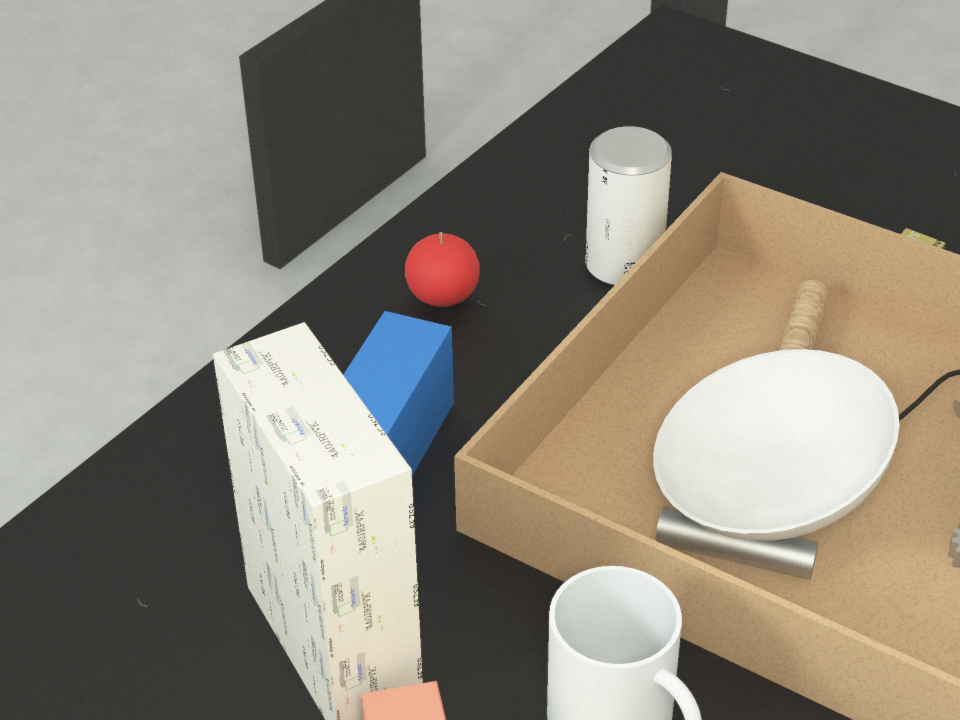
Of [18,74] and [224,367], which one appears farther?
[18,74]

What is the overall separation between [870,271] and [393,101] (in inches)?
67.85

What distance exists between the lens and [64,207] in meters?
3.094

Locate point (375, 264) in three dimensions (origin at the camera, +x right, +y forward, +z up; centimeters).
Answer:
(-8.9, 148.6, 8.2)

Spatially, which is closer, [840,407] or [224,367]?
[224,367]

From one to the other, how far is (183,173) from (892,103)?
5.822 feet

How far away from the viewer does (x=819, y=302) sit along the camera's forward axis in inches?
55.15

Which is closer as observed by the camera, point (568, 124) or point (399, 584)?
point (399, 584)

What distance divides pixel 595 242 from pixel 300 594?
485mm

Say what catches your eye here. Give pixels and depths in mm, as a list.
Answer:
- can [625, 199]: 1394 mm
- box [322, 519]: 983 mm

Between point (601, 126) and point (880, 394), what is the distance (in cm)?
52.3

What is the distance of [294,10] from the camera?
11.807 feet

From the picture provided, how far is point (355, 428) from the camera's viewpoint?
40.09 inches

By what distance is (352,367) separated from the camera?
4.165 feet

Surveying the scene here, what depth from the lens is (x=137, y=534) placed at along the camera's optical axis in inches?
49.37

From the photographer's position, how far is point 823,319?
1.420 meters

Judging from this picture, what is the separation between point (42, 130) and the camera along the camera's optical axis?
327.8 centimetres

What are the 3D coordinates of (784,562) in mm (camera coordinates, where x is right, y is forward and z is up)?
(210, 1199, -139)
